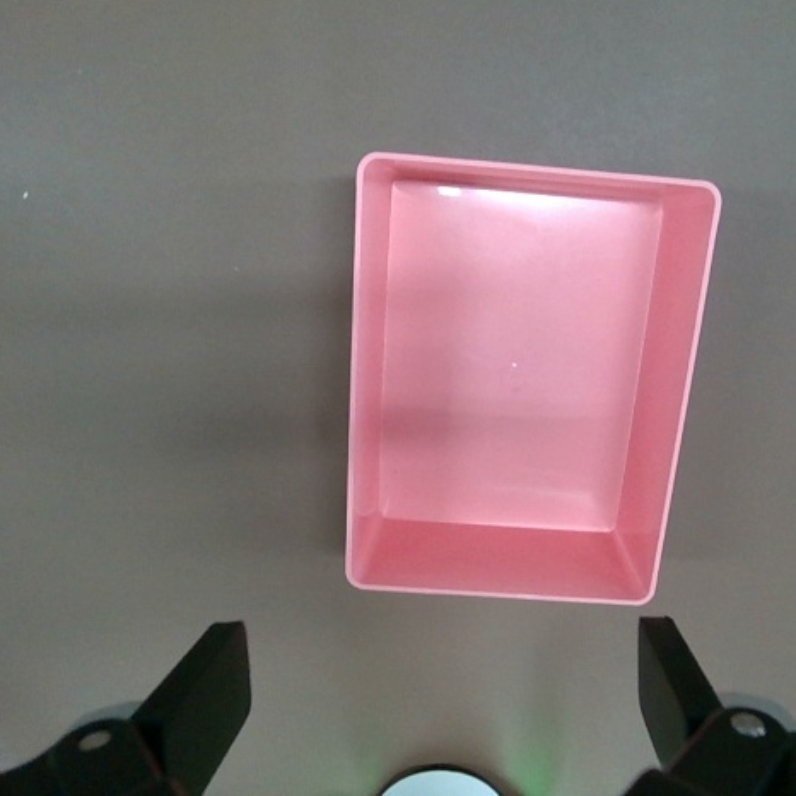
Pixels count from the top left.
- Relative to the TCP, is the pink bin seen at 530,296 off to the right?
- yes
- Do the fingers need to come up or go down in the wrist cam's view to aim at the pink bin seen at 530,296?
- up
